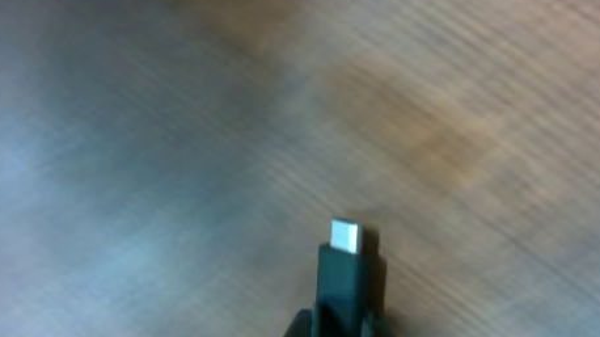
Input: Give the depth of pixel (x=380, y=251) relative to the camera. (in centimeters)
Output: 9.3 cm
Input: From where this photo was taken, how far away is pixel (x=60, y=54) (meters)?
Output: 0.111 m
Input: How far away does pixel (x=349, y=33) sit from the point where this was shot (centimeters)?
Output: 9.1 cm
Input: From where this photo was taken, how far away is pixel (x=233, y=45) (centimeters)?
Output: 9.8 cm
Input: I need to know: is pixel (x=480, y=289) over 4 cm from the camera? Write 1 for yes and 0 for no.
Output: 1
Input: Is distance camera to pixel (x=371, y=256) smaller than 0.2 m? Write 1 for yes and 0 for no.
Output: 1
